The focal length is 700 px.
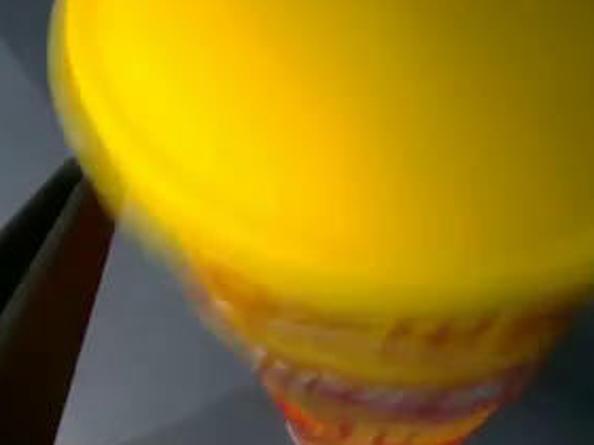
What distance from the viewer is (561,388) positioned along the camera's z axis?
24.8 cm

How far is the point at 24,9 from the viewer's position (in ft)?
1.16

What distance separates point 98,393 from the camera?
262mm

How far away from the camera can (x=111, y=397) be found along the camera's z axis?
26.1cm

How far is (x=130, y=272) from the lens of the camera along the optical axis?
28.2cm

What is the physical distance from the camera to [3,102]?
32.5cm

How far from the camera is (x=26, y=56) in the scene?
33.8 cm
